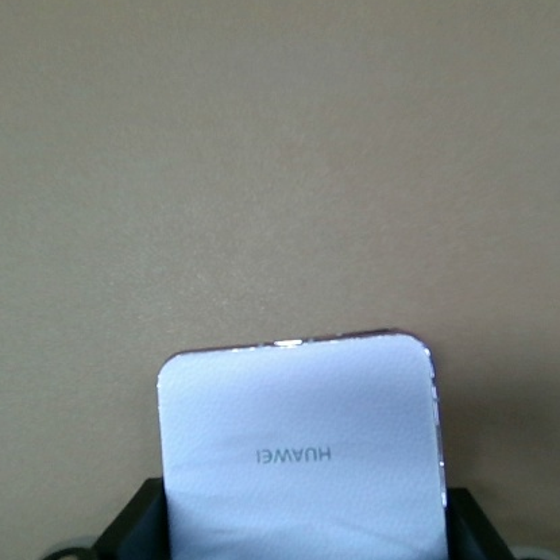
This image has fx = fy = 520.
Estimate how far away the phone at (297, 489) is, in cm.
13.3
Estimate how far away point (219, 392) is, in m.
0.137
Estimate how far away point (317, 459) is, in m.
0.133
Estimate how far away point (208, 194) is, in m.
0.170
